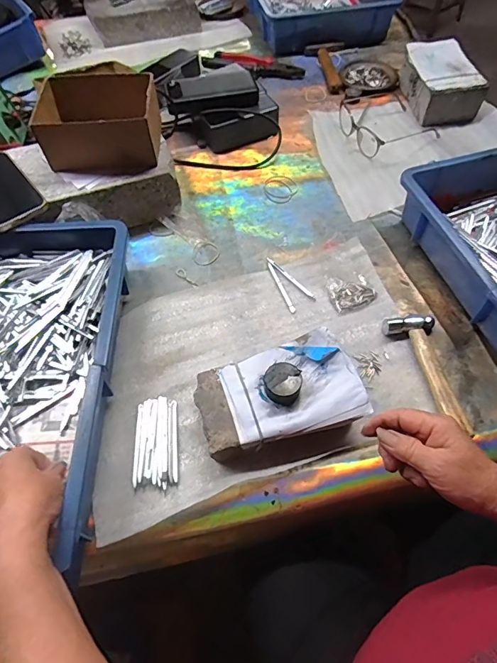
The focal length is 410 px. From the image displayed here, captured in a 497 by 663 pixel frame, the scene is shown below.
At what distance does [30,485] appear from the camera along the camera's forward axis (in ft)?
1.096

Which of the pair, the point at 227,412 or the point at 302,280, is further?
the point at 302,280

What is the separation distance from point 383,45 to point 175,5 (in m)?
0.444

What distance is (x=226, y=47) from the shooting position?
88.4 cm

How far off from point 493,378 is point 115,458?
0.429 metres

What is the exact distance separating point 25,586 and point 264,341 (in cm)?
32.8

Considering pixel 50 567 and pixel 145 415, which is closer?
pixel 50 567

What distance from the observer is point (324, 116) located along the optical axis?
0.723 m

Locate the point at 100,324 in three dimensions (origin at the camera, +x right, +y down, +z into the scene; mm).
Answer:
(-176, -9, 491)

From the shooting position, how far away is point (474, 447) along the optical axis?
12.82 inches

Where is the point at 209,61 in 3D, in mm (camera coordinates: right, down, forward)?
(-80, -547, 835)

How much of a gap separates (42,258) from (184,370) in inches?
9.53

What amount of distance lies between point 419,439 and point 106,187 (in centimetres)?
48.4

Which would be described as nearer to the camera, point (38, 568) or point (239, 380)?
point (38, 568)

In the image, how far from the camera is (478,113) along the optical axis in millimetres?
695

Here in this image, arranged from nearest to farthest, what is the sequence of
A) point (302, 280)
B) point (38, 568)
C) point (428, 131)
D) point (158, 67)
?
point (38, 568) < point (302, 280) < point (428, 131) < point (158, 67)

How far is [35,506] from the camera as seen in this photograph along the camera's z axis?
1.040 feet

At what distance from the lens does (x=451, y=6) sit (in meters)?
1.782

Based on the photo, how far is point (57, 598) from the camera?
279 mm

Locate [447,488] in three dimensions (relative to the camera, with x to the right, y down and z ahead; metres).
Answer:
(0.156, 0.124, 0.324)

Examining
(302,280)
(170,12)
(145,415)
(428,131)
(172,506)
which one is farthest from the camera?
(170,12)

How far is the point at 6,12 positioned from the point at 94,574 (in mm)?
1206

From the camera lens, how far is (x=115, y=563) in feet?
1.347
